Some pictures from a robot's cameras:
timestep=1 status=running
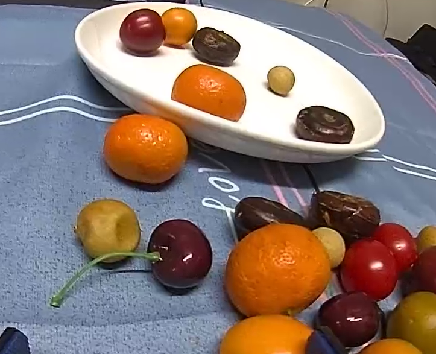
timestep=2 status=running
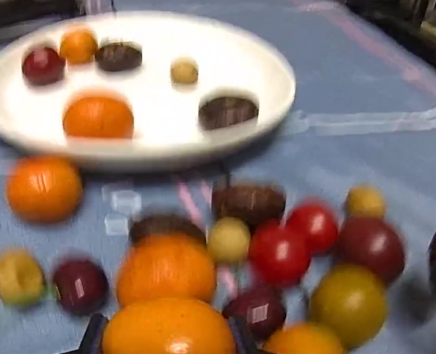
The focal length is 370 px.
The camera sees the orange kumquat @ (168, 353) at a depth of 9 cm.
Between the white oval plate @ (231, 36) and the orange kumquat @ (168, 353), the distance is 33 cm.
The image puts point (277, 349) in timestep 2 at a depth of 13 cm.
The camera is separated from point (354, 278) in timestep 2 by 15 cm.
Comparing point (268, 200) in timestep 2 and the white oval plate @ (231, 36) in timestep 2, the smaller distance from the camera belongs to point (268, 200) in timestep 2.
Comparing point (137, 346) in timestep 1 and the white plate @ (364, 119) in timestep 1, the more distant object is the white plate @ (364, 119) in timestep 1.
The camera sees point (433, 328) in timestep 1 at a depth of 14 cm.
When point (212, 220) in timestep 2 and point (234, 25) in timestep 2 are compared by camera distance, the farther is point (234, 25) in timestep 2.
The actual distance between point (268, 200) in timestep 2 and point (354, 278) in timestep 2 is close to 6 cm.
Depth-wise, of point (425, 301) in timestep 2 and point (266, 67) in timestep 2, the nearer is point (425, 301) in timestep 2.
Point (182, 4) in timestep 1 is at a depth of 37 cm.
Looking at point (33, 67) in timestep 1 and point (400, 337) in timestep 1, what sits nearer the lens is point (400, 337) in timestep 1.
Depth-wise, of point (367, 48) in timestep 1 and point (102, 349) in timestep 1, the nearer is point (102, 349) in timestep 1.
